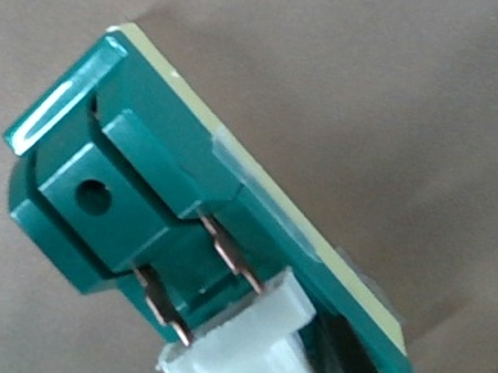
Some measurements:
Prompt: Left/right offset of the switch seen at 191,263 with respect to the end effector? Answer in meters.
Response: right: 0.014 m

Prompt: Where along the depth axis is the switch seen at 191,263, counting from the camera? Answer in meters.
Response: 0.148 m

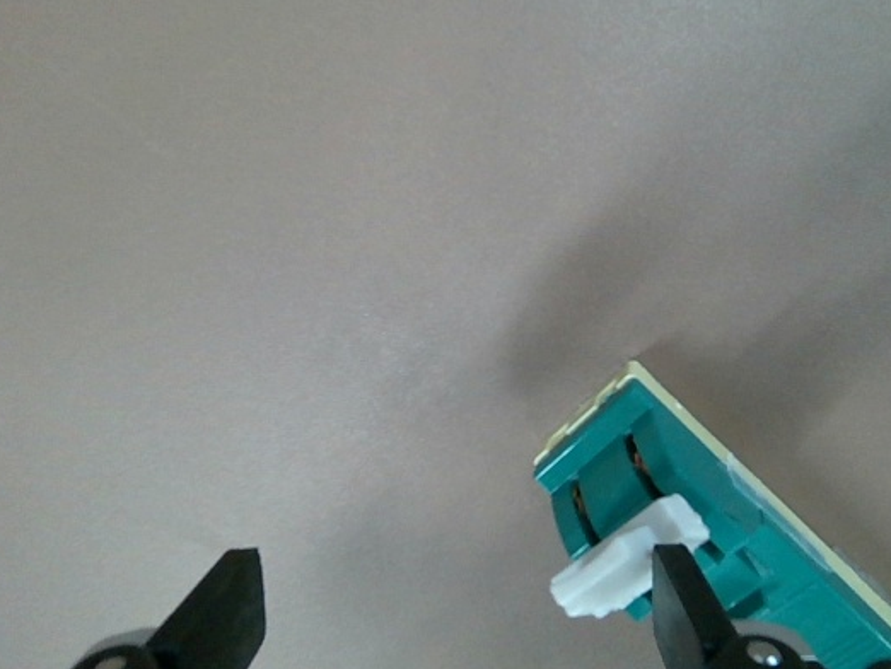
Prompt: Left/right offset of the white lever with respect to the end effector? Answer in meters.
Response: right: 0.041 m

Prompt: Where along the depth axis is the white lever, counting from the camera? Answer in meters.
Response: 0.167 m

